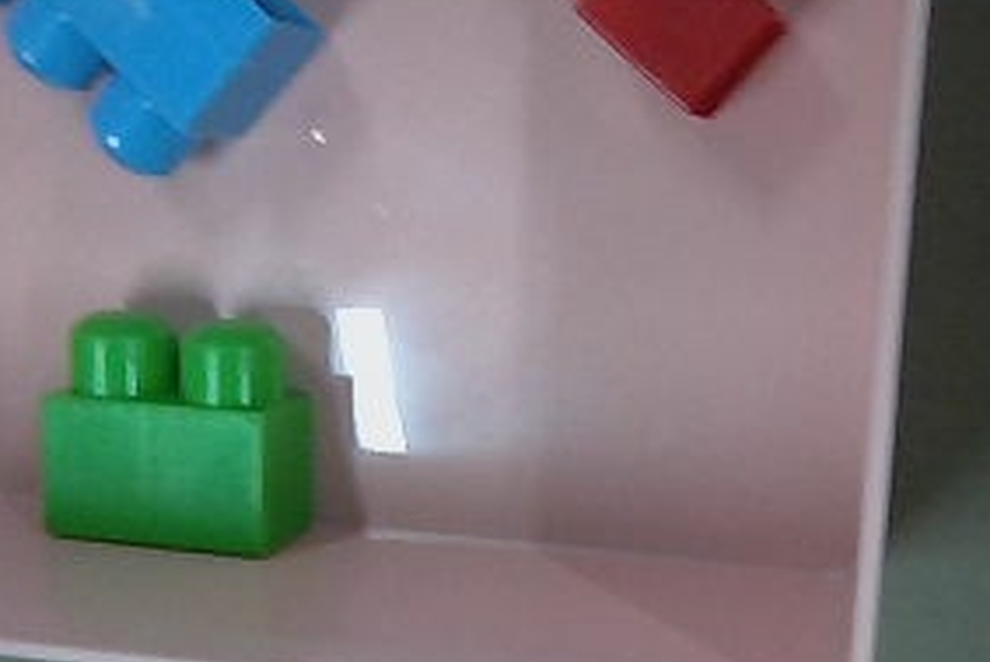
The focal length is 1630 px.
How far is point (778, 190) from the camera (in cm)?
41.0
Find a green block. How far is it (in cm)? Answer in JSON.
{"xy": [173, 446], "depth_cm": 41.7}
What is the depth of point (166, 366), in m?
0.43
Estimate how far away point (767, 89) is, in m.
0.41
